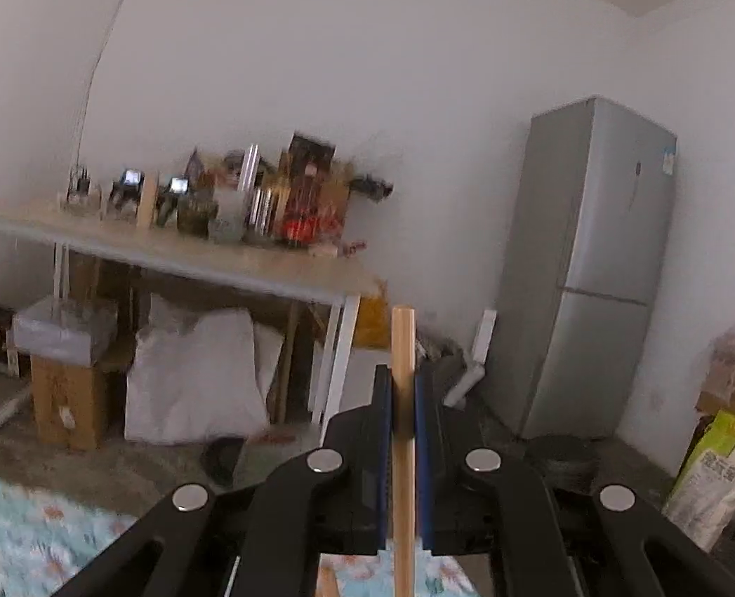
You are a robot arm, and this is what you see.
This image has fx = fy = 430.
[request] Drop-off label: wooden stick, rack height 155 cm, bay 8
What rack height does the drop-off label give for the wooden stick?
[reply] The label gives a rack height of 155 cm.
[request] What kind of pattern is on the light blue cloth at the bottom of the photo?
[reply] A floral print
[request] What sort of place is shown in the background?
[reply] It is a plain room with pale walls, a fridge and a table with storage underneath.
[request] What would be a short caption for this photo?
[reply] Gripper holding a wooden stick indoors
[request] Can you tell how far the cluttered table at pixel column 163, row 255 is from the camera? (in cm)
[reply] 88
